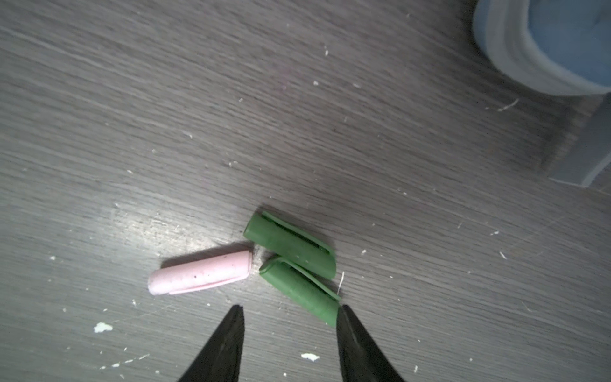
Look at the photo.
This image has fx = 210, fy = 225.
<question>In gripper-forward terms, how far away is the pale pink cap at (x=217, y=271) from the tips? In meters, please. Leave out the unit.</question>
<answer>0.027</answer>
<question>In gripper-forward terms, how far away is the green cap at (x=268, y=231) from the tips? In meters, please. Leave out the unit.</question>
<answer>0.035</answer>
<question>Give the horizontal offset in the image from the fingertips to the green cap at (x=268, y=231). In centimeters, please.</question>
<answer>left by 1.2</answer>
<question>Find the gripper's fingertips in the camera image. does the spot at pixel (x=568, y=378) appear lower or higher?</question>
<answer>lower</answer>
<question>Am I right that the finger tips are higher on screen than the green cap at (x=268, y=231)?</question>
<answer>no</answer>
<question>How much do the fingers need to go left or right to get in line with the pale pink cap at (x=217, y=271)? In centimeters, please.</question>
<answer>left by 4.0</answer>
